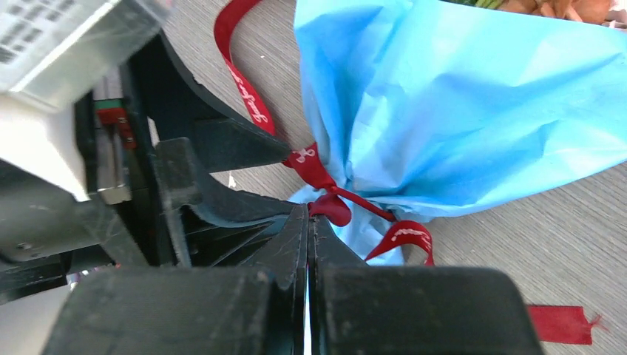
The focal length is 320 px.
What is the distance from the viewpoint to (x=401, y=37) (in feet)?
0.573

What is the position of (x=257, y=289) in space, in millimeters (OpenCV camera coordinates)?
(-6, 12, 34)

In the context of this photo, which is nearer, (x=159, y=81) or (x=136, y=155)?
(x=136, y=155)

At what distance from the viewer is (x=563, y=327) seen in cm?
22.3

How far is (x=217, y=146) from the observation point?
18.6cm

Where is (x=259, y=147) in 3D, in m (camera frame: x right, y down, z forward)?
(-0.035, -0.020, 0.201)

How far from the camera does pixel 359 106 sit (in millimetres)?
195

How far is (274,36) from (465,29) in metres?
0.192

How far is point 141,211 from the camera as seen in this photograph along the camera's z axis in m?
0.124

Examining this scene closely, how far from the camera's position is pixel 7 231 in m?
0.105

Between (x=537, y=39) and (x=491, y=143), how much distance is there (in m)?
0.056

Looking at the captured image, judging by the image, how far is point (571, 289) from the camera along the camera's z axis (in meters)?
0.222

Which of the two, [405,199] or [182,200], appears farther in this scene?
[405,199]

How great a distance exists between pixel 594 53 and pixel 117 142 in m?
0.212

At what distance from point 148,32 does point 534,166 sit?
0.189 meters

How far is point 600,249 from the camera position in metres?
0.216

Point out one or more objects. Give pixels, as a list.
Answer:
- ribbon (329, 207)

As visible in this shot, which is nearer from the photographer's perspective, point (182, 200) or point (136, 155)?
point (182, 200)
